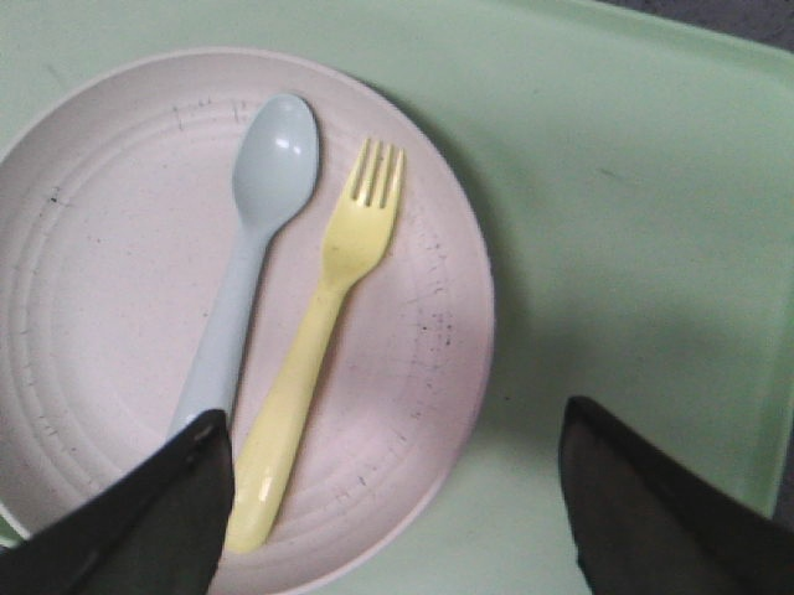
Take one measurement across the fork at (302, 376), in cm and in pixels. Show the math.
Actual span ≈ 15.7 cm
Edge pixels: (235, 550), (391, 147)
Span in pixels = √((391 - 235)² + (550 - 147)²) = 432 px
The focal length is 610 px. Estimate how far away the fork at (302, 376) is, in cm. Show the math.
Depth = focal length · actual span / span in pixels = 610 · 15.7 / 432 = 22.2 cm
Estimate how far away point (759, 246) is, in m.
0.24
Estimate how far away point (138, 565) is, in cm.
7.4
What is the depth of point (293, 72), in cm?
22.9
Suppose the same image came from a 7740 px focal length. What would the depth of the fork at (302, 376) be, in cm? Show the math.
Depth = focal length · actual span / span in pixels = 7740 · 15.7 / 432 = 281.3 cm
